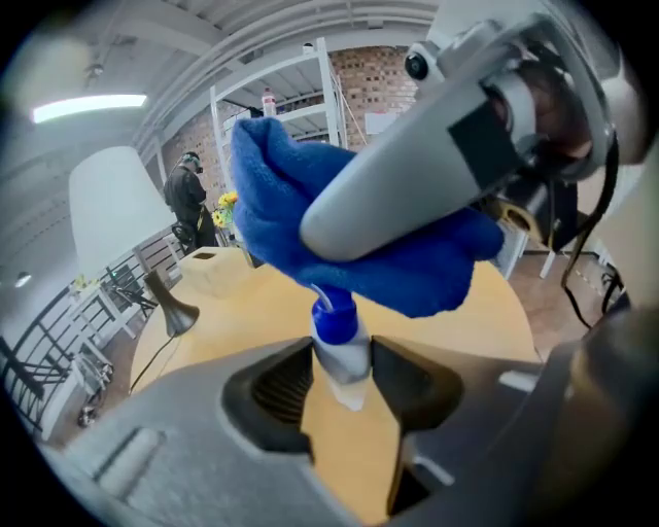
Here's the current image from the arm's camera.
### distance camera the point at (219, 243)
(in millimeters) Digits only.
1441

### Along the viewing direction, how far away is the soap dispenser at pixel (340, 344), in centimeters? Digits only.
8.2

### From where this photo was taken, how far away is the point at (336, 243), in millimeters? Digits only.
66

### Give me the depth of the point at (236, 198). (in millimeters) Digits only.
398

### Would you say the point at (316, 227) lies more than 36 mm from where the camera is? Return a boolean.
true

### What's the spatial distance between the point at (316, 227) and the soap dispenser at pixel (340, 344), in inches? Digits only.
2.6

